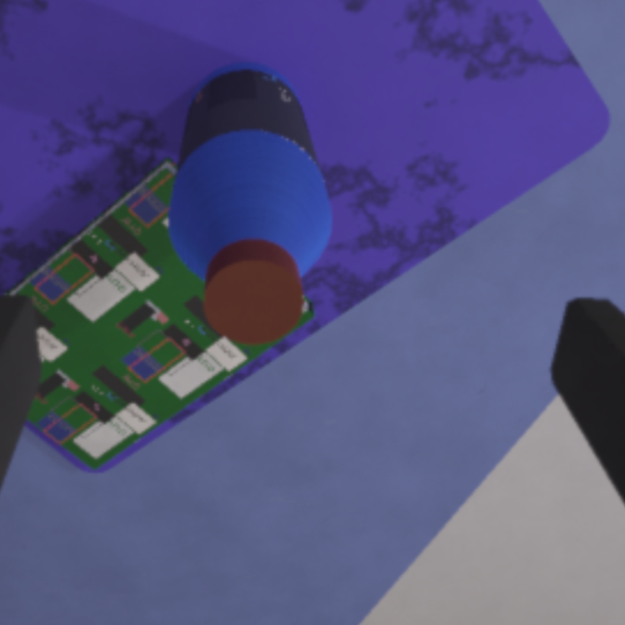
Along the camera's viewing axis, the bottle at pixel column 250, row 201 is 8.7 in out.
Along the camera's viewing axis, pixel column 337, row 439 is 19.0 in out.
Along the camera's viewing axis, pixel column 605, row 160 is 15.1 in out.
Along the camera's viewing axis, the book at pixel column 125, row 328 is 15.6 in out.
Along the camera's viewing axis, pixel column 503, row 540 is 62.5 in out.
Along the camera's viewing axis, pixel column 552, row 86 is 14.0 in out.
